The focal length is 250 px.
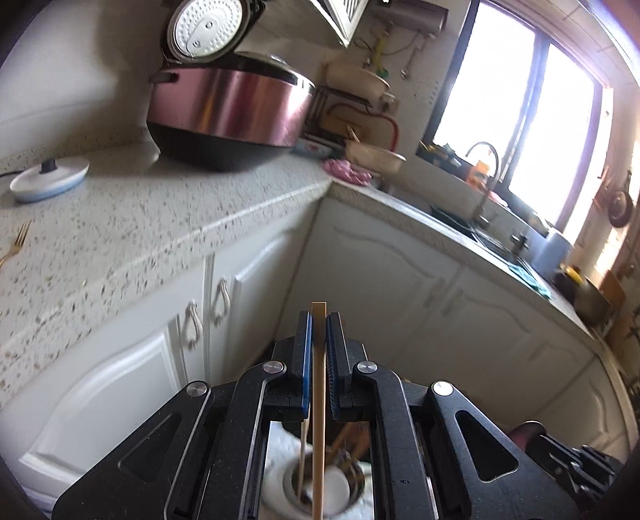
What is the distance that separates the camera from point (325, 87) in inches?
33.95

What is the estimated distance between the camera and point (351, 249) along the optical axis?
2.358 ft

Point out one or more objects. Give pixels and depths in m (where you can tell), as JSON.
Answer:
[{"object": "speckled counter", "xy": [159, 223], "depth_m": 0.216}, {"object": "pink rice cooker", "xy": [227, 116], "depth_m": 0.319}, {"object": "gold fork", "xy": [18, 243]}, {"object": "long wooden chopstick", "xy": [319, 419], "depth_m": 0.112}, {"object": "white utensil holder", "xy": [340, 485]}]

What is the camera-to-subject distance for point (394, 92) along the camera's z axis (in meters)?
0.92

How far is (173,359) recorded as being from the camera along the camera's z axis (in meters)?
0.31

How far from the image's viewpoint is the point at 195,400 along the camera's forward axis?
60 millimetres

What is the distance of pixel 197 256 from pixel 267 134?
0.24 m

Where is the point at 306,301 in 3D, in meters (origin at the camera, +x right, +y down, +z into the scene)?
(-0.036, 0.140, 0.861)

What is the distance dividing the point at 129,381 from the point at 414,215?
694mm

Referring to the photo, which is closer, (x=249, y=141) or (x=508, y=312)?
(x=249, y=141)

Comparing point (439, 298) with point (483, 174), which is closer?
point (439, 298)

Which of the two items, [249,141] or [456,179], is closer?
[249,141]

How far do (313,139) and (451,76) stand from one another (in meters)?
0.84

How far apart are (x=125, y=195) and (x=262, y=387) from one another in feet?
1.01

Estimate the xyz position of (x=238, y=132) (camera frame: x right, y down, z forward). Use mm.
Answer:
(-124, -205, 340)

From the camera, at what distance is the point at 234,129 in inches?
13.16

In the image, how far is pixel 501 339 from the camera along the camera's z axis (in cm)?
64.1

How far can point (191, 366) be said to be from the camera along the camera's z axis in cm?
37.8
